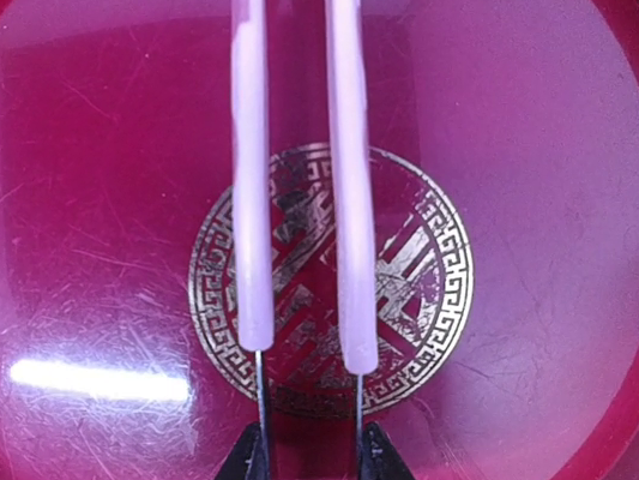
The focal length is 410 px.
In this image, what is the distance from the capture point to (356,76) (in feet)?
0.283

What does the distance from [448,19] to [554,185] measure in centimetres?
5.2

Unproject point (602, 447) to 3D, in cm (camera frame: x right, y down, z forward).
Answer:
(10.7, 7.9, 11.4)

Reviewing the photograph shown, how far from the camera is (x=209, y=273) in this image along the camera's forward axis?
9.3 centimetres

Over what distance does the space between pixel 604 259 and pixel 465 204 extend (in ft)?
0.175

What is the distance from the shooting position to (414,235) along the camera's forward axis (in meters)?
0.096

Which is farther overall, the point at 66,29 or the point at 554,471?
the point at 554,471

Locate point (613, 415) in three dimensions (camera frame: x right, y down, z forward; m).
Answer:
(0.107, 0.065, 0.113)

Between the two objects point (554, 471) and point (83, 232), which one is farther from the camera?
point (554, 471)

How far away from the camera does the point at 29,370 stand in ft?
0.301

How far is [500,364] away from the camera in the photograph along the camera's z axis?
0.339 ft

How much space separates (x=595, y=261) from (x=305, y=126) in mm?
92

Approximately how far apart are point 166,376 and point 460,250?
0.266 ft

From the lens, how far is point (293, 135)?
3.54 inches

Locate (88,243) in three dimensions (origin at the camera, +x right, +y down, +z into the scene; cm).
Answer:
(-5.7, 0.1, 8.9)

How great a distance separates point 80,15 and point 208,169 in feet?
0.182

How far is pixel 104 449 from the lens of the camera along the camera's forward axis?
0.097 m

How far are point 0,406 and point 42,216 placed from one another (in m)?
0.066

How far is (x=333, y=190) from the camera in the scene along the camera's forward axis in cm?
9.2

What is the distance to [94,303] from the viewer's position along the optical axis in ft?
0.299
